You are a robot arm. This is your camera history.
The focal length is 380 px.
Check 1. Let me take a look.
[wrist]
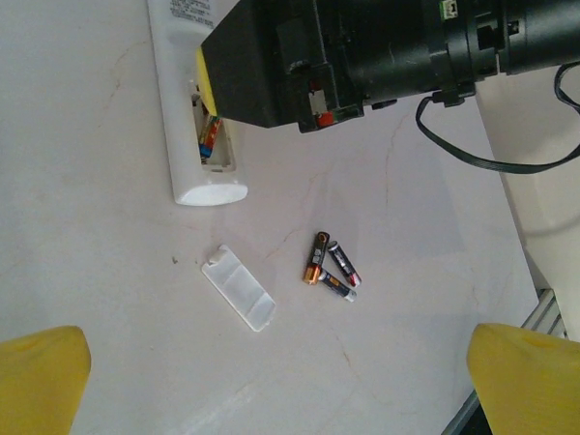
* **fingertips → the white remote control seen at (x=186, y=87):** 188 millimetres
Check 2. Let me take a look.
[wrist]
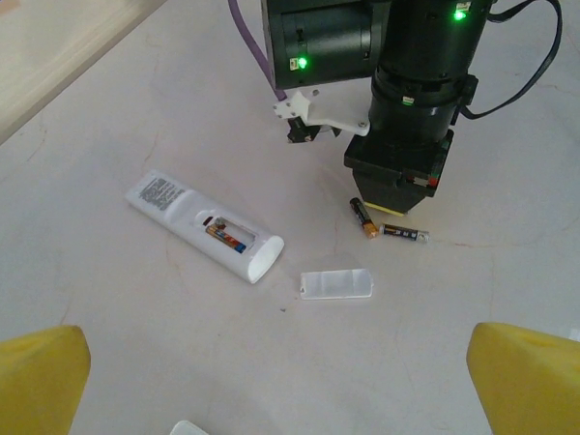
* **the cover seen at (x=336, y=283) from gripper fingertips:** 241 millimetres
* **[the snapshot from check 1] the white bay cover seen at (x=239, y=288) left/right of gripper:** Left
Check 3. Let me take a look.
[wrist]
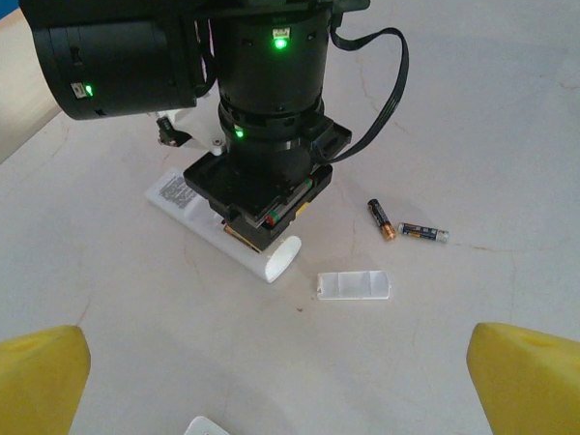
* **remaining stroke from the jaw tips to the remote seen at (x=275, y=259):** 209 millimetres
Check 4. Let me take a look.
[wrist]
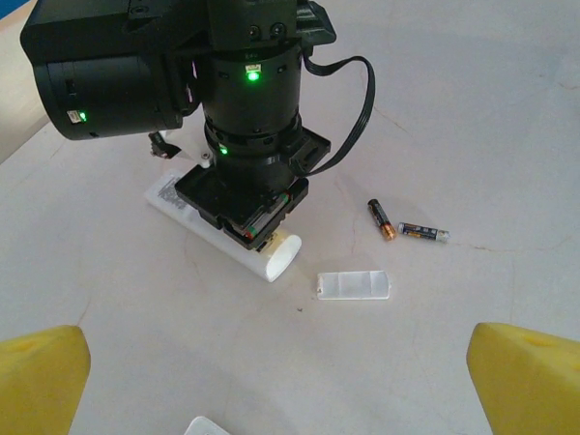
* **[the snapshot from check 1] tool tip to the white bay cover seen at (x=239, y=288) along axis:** 134 millimetres
